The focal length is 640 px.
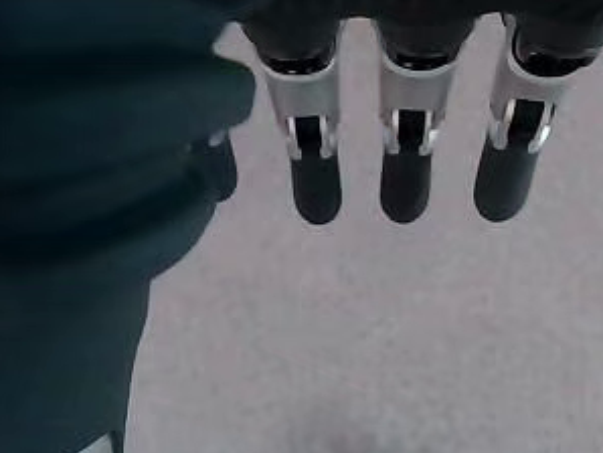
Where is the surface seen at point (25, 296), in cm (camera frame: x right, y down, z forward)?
(-3.0, 0.8, 7.2)

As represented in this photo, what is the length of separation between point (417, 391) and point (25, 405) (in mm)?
484

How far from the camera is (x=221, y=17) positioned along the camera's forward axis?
0.244 ft

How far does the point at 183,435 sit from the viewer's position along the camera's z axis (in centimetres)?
52.5

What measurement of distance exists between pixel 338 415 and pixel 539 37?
1.449ft

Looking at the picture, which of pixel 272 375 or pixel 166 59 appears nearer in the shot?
pixel 166 59

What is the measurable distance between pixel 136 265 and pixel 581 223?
1.947 ft

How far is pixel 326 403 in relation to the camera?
1.740 feet

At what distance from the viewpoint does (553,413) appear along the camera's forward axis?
0.51 metres

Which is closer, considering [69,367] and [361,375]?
[69,367]

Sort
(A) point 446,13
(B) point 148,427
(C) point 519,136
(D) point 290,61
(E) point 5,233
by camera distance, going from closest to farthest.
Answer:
(E) point 5,233 → (A) point 446,13 → (D) point 290,61 → (C) point 519,136 → (B) point 148,427

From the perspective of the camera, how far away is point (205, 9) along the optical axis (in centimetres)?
7.1

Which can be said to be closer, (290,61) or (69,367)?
(69,367)

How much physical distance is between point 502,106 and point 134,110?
0.395 feet

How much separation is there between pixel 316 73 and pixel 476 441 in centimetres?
43.3

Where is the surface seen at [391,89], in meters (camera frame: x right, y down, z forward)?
(0.024, -0.034, 0.173)

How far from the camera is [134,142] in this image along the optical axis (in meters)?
0.07

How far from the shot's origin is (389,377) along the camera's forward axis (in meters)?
0.54

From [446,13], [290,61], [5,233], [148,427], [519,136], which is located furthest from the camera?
[148,427]

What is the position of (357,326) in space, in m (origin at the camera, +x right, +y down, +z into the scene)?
(0.050, 0.089, 0.563)

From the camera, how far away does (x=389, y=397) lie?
0.53 metres

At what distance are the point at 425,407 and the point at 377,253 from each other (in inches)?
5.97

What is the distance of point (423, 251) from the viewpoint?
59.5 centimetres
